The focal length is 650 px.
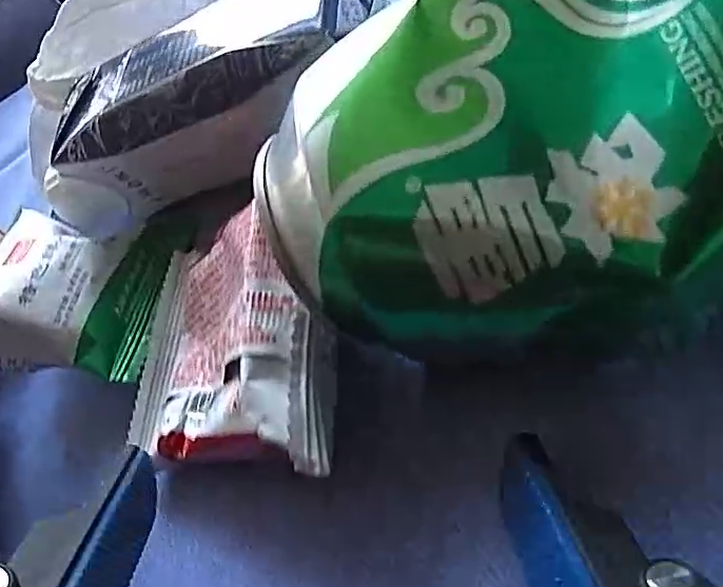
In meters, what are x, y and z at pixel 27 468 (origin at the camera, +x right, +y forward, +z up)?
(-0.128, 0.220, -0.068)

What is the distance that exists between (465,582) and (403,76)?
0.344ft

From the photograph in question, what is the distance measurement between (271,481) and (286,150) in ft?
0.28

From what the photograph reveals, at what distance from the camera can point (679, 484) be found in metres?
0.12

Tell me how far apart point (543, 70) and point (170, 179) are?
14.4 cm

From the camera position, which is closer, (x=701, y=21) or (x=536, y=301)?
(x=701, y=21)

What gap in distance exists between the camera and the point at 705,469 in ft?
0.38

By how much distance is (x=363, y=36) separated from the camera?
5.09 inches

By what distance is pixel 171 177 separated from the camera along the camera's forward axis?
0.688 ft

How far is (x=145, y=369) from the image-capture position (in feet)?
0.60

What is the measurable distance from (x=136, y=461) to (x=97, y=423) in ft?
0.38

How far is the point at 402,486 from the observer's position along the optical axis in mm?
146

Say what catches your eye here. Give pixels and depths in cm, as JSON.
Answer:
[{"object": "red wrapper", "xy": [245, 354], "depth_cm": 14.5}, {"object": "green can", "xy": [571, 175], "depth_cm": 10.2}]

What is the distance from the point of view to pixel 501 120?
0.11 meters

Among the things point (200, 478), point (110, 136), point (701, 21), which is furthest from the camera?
point (110, 136)

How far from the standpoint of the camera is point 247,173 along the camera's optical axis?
0.20m

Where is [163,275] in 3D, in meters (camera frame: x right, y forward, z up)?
(-0.064, 0.203, 0.006)

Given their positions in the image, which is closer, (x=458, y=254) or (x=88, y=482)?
(x=458, y=254)
